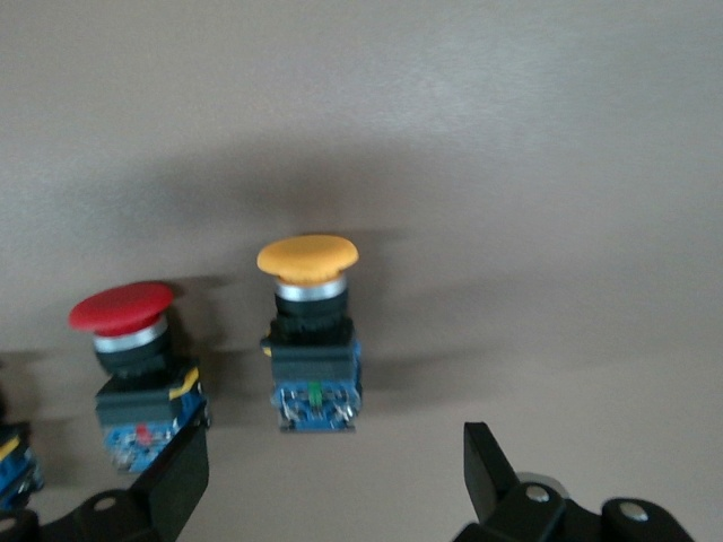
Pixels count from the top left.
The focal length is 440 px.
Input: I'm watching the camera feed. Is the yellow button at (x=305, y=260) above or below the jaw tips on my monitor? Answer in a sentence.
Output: The yellow button at (x=305, y=260) appears above the jaw tips in the photo.
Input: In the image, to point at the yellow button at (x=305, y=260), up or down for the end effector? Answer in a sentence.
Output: The gripper should go up.
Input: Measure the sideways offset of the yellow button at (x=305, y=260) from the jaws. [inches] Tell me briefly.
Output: For the yellow button at (x=305, y=260): 0.5 inches to the left.
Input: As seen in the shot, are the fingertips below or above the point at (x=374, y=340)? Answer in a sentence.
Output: The fingertips appear below the point at (x=374, y=340) in the shot.
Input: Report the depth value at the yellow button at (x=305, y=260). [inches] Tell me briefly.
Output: Around 6.7 inches.
